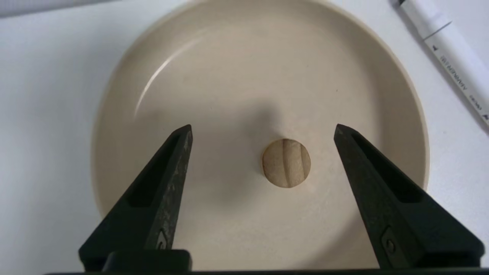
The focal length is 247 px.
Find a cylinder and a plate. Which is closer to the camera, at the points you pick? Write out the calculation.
Cylinder: pixel (286, 163), depth: about 16.4 cm
Plate: pixel (229, 57), depth: about 18.4 cm
Compare the depths: 16.4 < 18.4
Closer: cylinder
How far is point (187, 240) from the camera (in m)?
0.18
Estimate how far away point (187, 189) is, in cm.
18.4
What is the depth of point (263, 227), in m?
0.18
